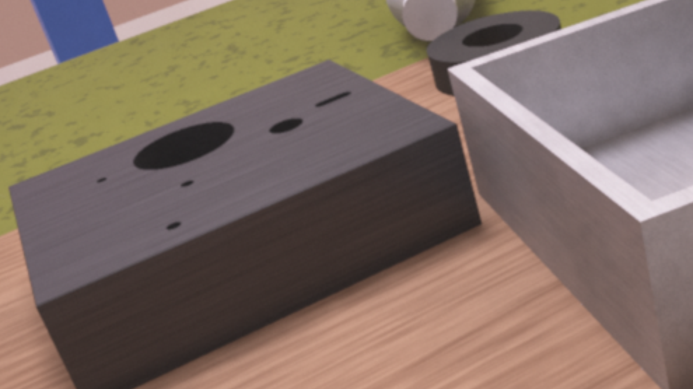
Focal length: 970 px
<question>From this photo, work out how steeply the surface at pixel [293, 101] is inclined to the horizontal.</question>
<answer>0 deg</answer>
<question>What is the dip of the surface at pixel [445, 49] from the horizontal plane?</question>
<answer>0 deg</answer>
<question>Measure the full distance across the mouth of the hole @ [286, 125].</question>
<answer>0.014 m</answer>
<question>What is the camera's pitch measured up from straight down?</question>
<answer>66 deg</answer>
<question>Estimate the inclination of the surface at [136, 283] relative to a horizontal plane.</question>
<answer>90 deg</answer>
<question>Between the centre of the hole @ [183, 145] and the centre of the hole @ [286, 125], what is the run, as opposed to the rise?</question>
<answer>0.045 m</answer>
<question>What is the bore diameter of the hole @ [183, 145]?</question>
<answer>0.044 m</answer>
